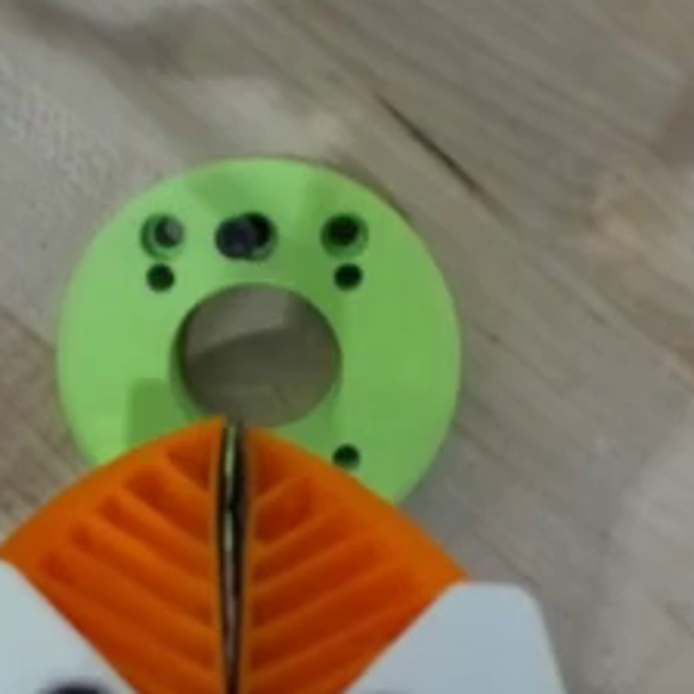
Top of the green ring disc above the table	2.1 cm
